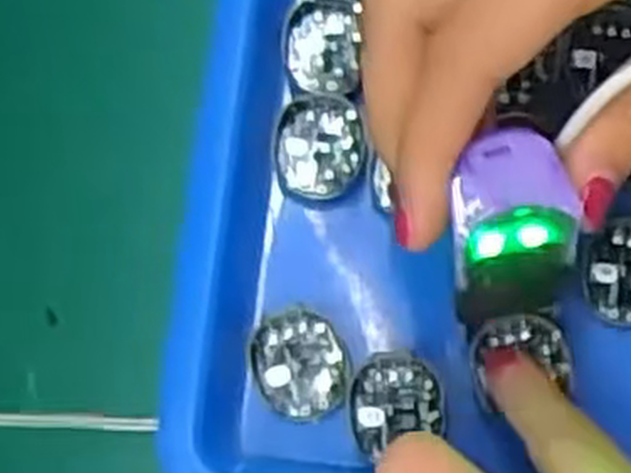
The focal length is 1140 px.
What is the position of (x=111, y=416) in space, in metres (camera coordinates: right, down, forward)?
(-0.054, 0.048, 0.311)

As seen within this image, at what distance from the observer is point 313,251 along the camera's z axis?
0.306 metres

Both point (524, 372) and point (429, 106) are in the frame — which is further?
point (524, 372)

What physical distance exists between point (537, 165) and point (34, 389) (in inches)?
6.21

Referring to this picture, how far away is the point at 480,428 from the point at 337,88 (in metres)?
0.100

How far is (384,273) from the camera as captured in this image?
30.6 centimetres

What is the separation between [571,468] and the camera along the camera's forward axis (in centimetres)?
23.5

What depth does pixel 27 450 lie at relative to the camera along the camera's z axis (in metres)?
0.313

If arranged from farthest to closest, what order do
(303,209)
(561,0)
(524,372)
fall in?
(303,209)
(524,372)
(561,0)

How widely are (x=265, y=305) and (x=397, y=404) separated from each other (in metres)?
0.043

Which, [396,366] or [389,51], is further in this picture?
[396,366]

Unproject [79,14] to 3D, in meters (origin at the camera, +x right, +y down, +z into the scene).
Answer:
(-0.070, -0.067, 0.347)

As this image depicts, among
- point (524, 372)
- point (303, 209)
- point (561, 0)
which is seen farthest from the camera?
point (303, 209)

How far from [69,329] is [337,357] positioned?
0.076 meters

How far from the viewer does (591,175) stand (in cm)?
23.8

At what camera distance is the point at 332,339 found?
0.299m

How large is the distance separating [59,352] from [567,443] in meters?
0.145

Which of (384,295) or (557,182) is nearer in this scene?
(557,182)

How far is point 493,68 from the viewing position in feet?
0.732

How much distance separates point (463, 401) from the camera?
0.966 ft

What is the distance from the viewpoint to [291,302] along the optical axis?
0.987 feet

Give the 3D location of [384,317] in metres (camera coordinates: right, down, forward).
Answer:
(0.018, 0.021, 0.302)
